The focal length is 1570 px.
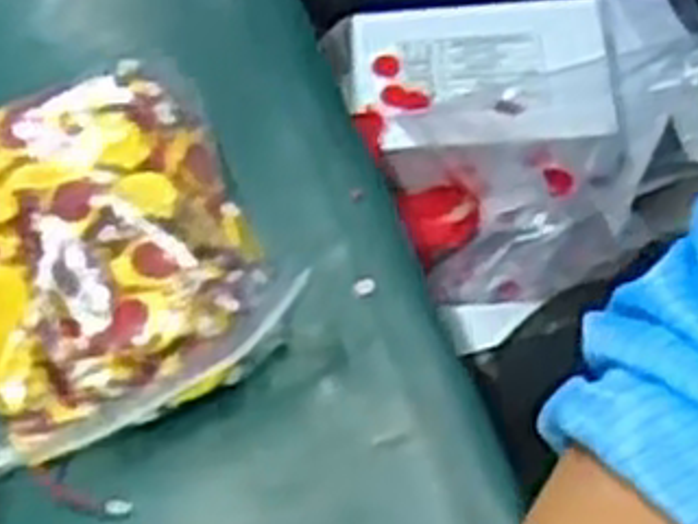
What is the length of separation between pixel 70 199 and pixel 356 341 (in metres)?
0.103

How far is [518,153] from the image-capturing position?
82.1 centimetres

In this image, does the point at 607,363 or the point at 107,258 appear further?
the point at 107,258

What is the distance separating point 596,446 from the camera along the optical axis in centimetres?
36.5

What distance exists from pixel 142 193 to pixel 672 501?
0.248m

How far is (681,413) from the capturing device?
360mm

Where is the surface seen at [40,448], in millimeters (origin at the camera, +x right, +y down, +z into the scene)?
(-93, 57, 505)

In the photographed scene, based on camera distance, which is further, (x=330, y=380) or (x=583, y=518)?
(x=330, y=380)

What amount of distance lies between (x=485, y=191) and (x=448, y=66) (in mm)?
71

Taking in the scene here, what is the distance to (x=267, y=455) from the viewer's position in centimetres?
50.0

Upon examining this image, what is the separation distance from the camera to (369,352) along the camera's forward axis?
51.7 cm

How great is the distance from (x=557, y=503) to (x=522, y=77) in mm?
518

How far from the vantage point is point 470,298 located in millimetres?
767

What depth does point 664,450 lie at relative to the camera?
1.167 ft

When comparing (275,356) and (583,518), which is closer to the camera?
(583,518)

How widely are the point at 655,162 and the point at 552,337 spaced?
0.134m

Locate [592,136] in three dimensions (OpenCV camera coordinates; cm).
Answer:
(12.6, -6.5, 81.0)

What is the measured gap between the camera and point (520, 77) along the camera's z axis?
33.89 inches

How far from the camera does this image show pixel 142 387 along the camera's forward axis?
1.646 ft

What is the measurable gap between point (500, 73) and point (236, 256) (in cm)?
35.2

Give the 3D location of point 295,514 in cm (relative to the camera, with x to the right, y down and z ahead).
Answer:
(-1.5, 7.5, 48.1)
